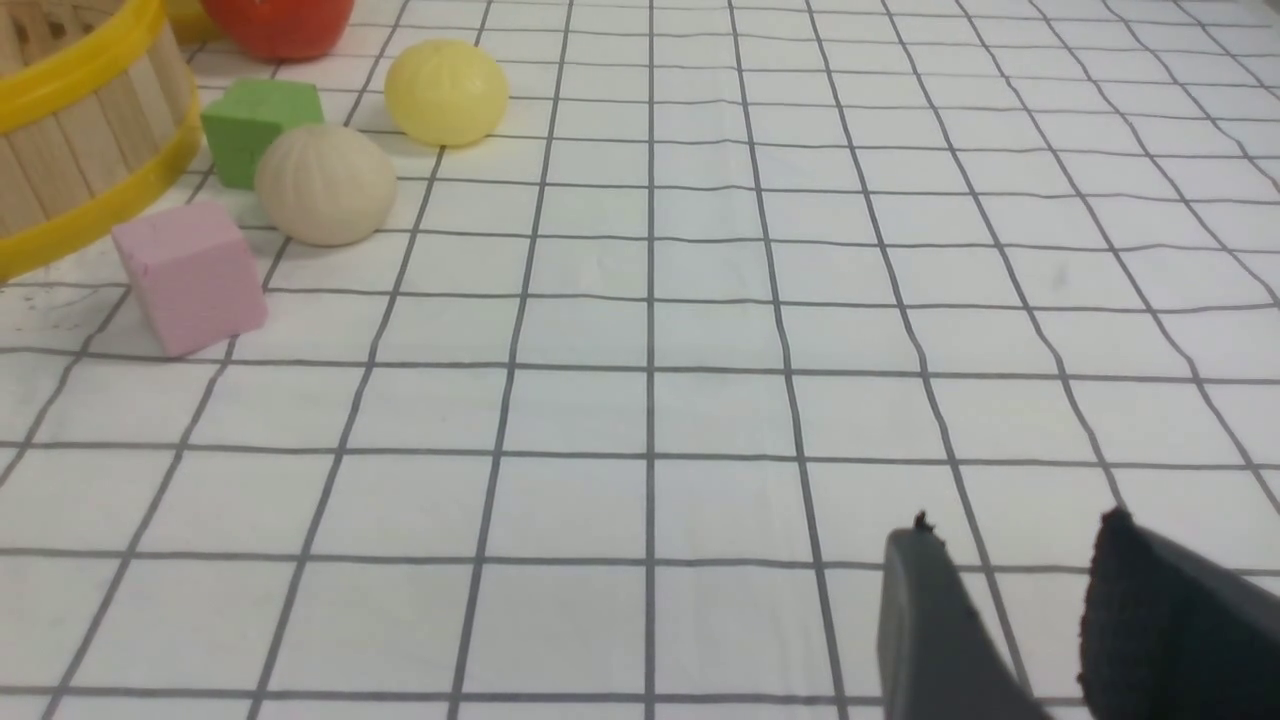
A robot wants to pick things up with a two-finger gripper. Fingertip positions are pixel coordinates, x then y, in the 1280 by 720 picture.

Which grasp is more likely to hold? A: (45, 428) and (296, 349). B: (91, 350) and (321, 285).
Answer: B

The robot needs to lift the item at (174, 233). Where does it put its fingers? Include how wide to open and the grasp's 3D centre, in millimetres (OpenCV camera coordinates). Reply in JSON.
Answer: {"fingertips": [[113, 330], [284, 270]], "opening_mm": 58, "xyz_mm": [-160, -27, 320]}

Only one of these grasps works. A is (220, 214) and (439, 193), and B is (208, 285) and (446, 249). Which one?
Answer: A

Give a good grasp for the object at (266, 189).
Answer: [[243, 226], [419, 191]]

